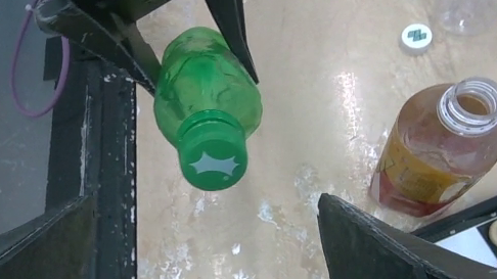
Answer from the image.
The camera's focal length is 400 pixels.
[request] If this photo were flipped vertically, top to bottom, would the amber-brown plastic bottle at column 448, row 137 be on the right or left side of the green bottle at column 207, row 101?
[reply] Right
[request] An arrow drawn on the photo from the green cap at column 212, row 147 to the white cap at column 416, row 38 points which way horizontally, right or left?
[reply] Right
[request] If a tool must reach the green cap at column 212, row 147 from the side not facing the white cap at column 416, row 38, is that right or left, from the camera's view?
[reply] Left
[request] For someone standing across from the camera and looking straight back at it, is the green bottle at column 207, row 101 to the right or left of the amber-brown plastic bottle at column 448, row 137?
[reply] Right
[request] Making a collage where they overlap and the real depth order is kept, which of the green bottle at column 207, row 101 or the white cap at column 416, row 38 goes behind?
[reply] The white cap
